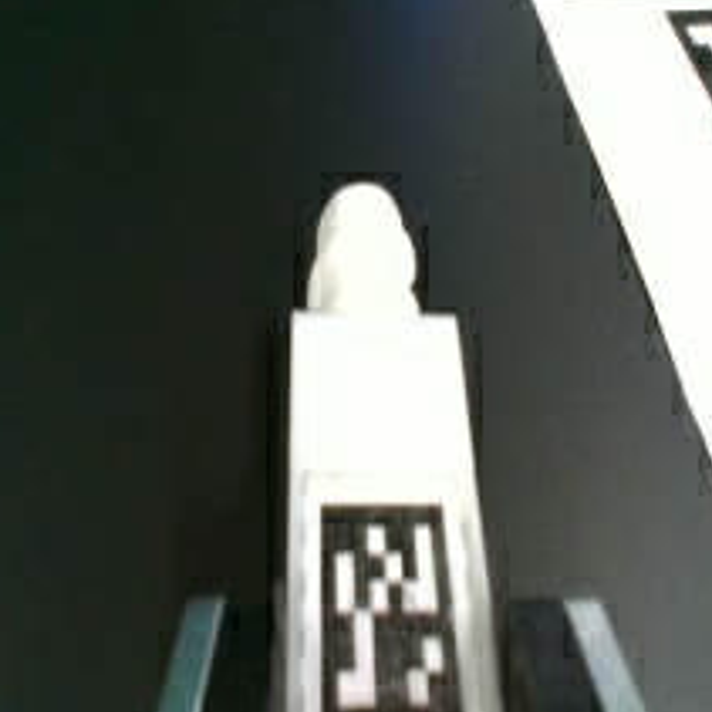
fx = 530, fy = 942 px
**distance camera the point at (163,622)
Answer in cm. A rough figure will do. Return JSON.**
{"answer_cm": 11}

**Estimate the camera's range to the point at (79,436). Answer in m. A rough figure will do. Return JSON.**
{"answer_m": 0.12}

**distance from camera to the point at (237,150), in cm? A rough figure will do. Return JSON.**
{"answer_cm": 16}

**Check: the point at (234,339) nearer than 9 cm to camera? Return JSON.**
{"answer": false}

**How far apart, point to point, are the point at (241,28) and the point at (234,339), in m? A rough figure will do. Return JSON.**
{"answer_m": 0.08}

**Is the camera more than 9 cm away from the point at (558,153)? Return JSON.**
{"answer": true}

